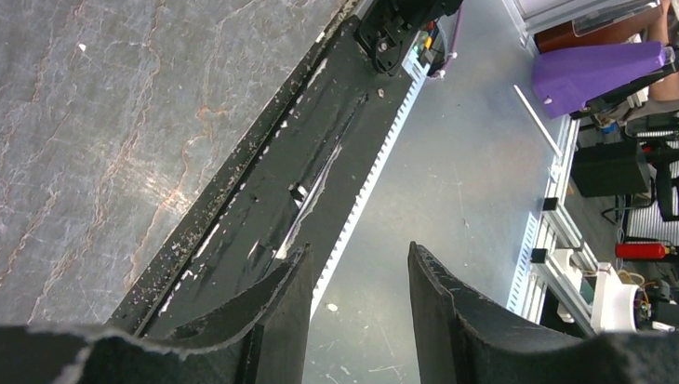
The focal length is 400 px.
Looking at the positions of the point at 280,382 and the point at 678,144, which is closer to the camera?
the point at 280,382

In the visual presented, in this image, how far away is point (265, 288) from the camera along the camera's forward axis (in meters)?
0.101

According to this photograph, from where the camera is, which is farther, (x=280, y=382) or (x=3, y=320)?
(x=3, y=320)

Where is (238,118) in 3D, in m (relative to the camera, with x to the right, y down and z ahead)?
(-0.088, -0.064, 0.361)

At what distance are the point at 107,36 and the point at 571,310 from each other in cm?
88.1

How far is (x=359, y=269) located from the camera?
431 millimetres

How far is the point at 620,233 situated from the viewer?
11.982 ft

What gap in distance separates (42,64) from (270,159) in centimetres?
17.3

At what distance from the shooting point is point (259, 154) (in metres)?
0.371

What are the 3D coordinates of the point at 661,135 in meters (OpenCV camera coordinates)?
(2.998, -0.531, 3.536)

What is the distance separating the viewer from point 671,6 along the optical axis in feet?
3.406

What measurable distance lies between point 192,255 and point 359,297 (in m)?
0.182

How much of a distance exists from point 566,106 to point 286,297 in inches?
32.11

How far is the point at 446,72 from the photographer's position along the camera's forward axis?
57.0cm

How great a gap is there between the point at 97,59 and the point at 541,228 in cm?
71.5

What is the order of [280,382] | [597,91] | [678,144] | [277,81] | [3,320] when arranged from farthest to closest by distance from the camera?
[678,144], [597,91], [277,81], [3,320], [280,382]

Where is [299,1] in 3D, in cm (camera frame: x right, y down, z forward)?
(-4.0, -19.4, 41.6)

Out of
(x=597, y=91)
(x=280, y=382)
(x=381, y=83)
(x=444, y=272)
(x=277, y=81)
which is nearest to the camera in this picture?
(x=280, y=382)

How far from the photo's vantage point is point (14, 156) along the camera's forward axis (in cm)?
26.2

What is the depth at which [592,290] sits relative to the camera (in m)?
0.843

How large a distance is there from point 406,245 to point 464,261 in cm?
12.5

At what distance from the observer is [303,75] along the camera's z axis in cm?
41.1

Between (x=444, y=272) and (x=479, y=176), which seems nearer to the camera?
(x=444, y=272)
